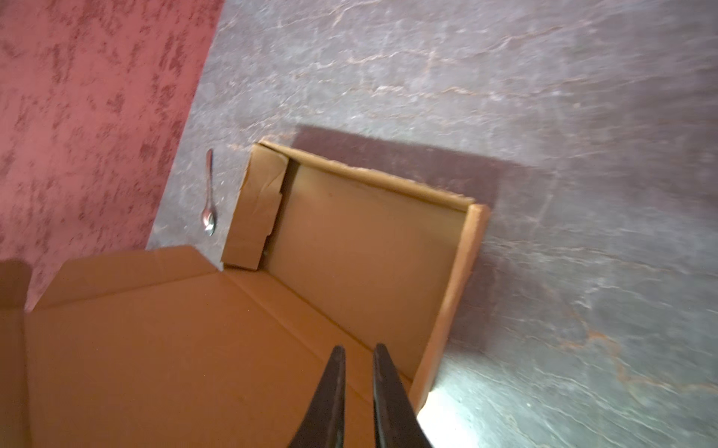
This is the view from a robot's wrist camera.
[request] Which of these two is further from the camera: point x=508, y=186, the tray at x=360, y=251? Answer in JSON.
[reply] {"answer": "tray at x=360, y=251"}
[request] Distance of the copper spoon at x=208, y=197 from camera < 300 millimetres? Answer in JSON.
[reply] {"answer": false}
[request] Distance from camera: which is greater, point x=337, y=318 or point x=614, y=204? Answer in JSON.
[reply] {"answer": "point x=337, y=318"}
[request] Can you estimate how far the tray at x=360, y=251 is from the copper spoon at x=208, y=197 (mm)? Answer in JSON.
[reply] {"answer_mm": 355}
[request] Camera-to-point x=331, y=45 range (mm)? Answer in JSON.
[reply] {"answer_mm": 351}
[request] How far does point x=373, y=107 lie from the point of view of this shot (mm)? Answer in JSON.
[reply] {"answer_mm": 298}
[request] Camera-to-point x=266, y=367 range (mm)? Answer in JSON.
[reply] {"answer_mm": 203}
